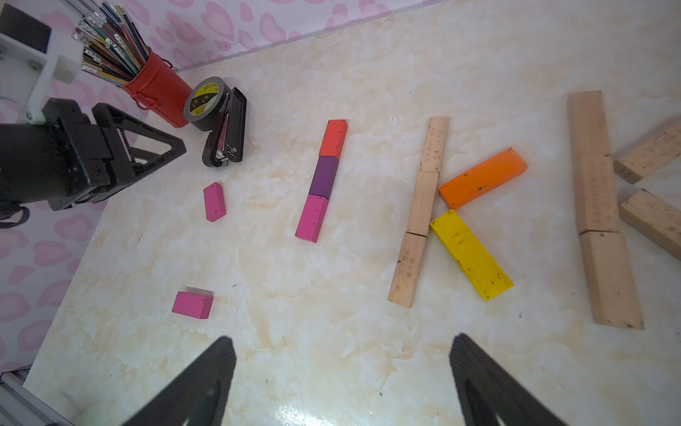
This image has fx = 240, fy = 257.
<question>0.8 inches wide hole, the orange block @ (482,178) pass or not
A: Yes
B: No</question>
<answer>B</answer>
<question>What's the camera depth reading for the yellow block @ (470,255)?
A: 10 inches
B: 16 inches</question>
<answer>A</answer>
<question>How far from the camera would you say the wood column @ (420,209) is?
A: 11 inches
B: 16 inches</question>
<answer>A</answer>
